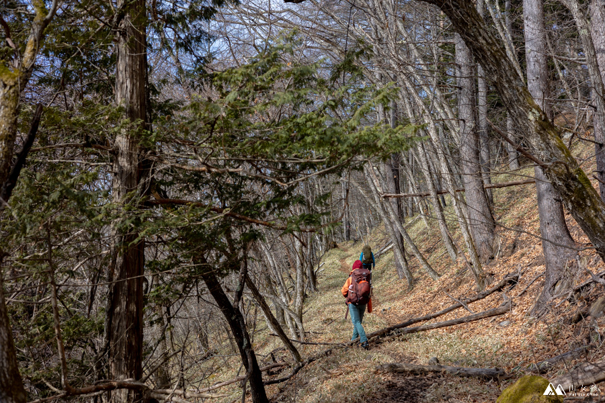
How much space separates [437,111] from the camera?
14242 millimetres

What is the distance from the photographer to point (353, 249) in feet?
112

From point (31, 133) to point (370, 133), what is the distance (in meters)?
2.94

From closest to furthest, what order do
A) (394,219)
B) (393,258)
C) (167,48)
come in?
(167,48), (394,219), (393,258)

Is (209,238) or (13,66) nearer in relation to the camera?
(13,66)

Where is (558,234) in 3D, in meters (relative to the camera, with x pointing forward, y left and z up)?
(7.27, -4.70, -0.61)

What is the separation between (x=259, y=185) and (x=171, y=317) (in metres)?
4.24

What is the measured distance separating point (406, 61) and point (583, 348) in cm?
661

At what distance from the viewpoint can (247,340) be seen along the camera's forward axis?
21.4ft

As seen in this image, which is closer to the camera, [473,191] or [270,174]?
[270,174]

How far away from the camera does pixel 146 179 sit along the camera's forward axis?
508 centimetres

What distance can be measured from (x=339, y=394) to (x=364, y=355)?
1719 mm

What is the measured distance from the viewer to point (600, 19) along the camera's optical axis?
5703mm

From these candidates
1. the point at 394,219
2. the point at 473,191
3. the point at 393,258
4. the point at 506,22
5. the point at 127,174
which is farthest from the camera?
the point at 393,258

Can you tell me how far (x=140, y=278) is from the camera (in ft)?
17.8

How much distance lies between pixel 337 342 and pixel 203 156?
277 inches

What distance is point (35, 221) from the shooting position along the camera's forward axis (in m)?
3.91

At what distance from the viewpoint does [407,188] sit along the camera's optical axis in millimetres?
36000

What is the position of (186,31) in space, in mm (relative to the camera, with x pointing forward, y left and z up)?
(6551, 1914, 2813)

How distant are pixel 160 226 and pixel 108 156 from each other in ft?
5.28

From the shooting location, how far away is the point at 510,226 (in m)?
12.5

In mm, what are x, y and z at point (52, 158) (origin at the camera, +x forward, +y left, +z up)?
(5301, 3336, 570)

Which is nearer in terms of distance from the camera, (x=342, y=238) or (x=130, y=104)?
(x=130, y=104)
